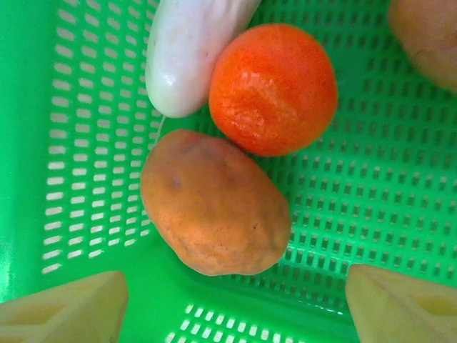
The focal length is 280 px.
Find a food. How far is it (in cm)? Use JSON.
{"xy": [273, 92], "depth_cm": 11.7}
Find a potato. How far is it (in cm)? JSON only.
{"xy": [215, 206], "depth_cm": 12.6}
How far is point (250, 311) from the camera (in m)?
0.175
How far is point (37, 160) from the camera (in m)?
0.121
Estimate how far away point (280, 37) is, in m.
0.116
